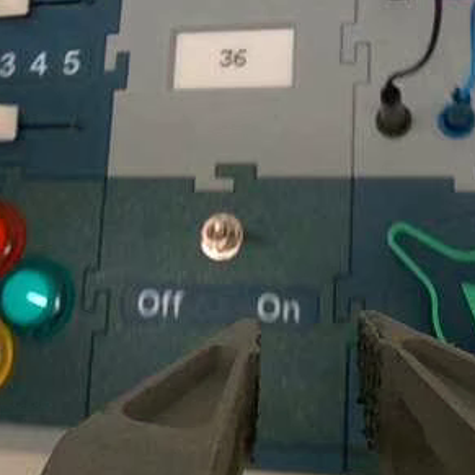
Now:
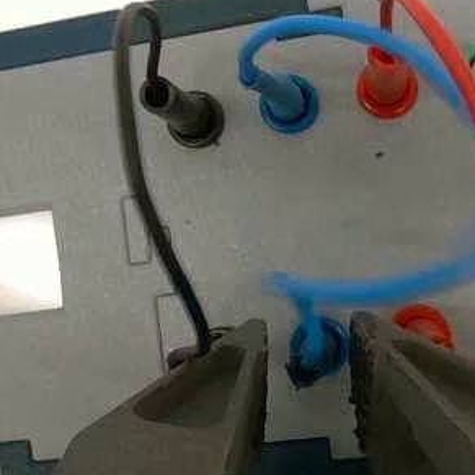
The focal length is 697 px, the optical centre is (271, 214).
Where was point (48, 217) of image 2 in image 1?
[291, 32]
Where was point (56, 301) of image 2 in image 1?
[287, 81]
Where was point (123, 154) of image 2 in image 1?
out of view
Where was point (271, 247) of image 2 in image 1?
[433, 62]
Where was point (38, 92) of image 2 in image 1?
out of view
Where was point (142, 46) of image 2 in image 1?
out of view
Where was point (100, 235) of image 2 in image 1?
[323, 45]
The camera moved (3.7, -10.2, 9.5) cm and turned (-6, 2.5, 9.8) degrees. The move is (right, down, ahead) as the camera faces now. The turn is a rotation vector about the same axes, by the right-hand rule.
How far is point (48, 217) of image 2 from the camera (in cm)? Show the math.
In image 1: (291, 32)
Lens distortion: small
Without the rotation = (291, 32) rotated by (6, -2.5, -9.8) degrees = (222, -46)
Disparity in y = -46 − 217 = -263 px
Pixels from centre = -46 − 214 = -260 px
Depth = (focal length × move down − pixels from centre × move ahead) ÷ disparity = (697 × (-10.2) − (-260) × 9.5) ÷ (-263) = (-7109.4 − (-2470)) ÷ (-263) = -4639.4 ÷ (-263) = 17.6 cm
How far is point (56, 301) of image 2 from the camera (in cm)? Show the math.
In image 1: (287, 81)
Lens distortion: small
Without the rotation = (287, 81) rotated by (6, -2.5, -9.8) degrees = (227, 6)
Disparity in y = 6 − 301 = -295 px
Pixels from centre = 6 − 214 = -208 px
Depth = (focal length × move down − pixels from centre × move ahead) ÷ disparity = (697 × (-10.2) − (-208) × 9.5) ÷ (-295) = (-7109.4 − (-1976)) ÷ (-295) = -5133.4 ÷ (-295) = 17.4 cm
